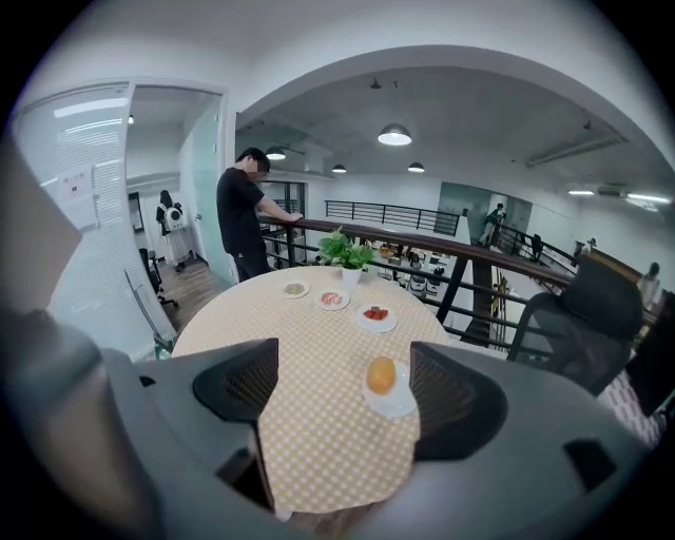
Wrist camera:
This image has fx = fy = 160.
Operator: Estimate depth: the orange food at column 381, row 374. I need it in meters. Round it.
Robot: 0.33 m
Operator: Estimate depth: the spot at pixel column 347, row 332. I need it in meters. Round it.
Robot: 0.52 m
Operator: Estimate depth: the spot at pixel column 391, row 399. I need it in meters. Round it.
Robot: 0.31 m
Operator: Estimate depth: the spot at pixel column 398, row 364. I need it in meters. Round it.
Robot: 0.40 m
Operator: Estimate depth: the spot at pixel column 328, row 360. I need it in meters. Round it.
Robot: 0.42 m
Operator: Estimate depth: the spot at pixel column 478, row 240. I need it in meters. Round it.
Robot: 4.84 m
